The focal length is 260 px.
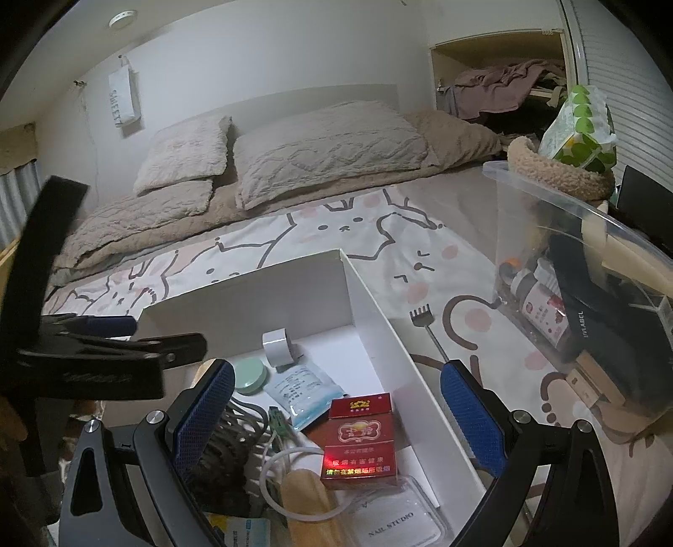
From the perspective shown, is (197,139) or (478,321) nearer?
(478,321)

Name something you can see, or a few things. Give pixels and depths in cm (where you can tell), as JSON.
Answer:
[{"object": "clear plastic bin", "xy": [589, 274]}, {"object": "white open box", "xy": [366, 297], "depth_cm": 22.3}, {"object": "small metal back-scratcher", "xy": [428, 332], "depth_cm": 31.3}, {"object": "red cigarette pack", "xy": [360, 440], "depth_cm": 17.7}, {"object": "open closet", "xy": [500, 88]}]

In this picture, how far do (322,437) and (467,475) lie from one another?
0.497ft

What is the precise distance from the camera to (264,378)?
0.924 ft

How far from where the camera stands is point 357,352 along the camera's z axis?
1.011ft

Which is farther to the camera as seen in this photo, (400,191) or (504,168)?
(400,191)

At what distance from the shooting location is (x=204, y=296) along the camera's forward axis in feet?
0.890

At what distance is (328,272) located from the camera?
0.967 feet

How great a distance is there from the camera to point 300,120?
824mm

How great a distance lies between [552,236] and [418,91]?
1.251 metres

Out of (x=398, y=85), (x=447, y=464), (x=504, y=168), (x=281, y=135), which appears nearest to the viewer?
(x=447, y=464)

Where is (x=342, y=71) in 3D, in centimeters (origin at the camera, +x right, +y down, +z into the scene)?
(1.5, -99.1, 87.1)

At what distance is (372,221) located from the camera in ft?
1.882

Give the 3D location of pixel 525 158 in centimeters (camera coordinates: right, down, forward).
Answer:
(19.6, -13.7, 19.3)

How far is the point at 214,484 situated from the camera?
157 millimetres

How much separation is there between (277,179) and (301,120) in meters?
0.326

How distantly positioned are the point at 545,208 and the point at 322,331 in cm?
31.2

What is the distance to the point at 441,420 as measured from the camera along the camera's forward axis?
0.119m
